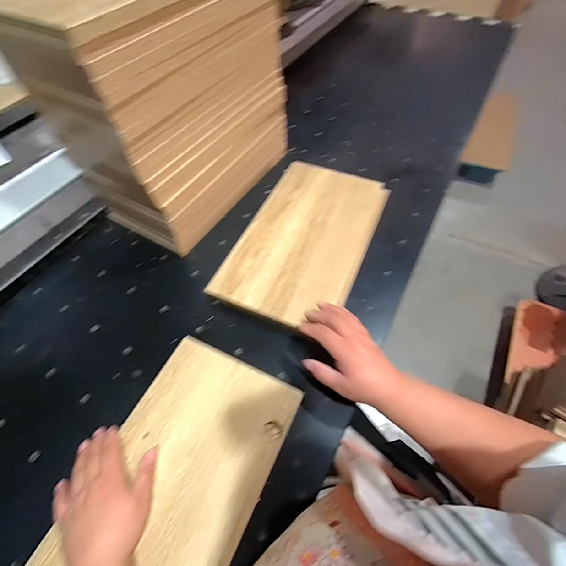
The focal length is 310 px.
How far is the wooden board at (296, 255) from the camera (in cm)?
55.8
